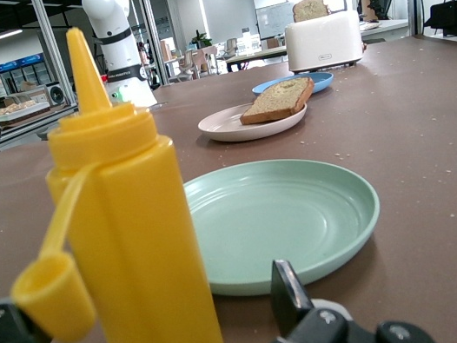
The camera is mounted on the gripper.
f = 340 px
Is the fingertip distance to the yellow squeeze bottle shorter than 120 millimetres?
Yep.
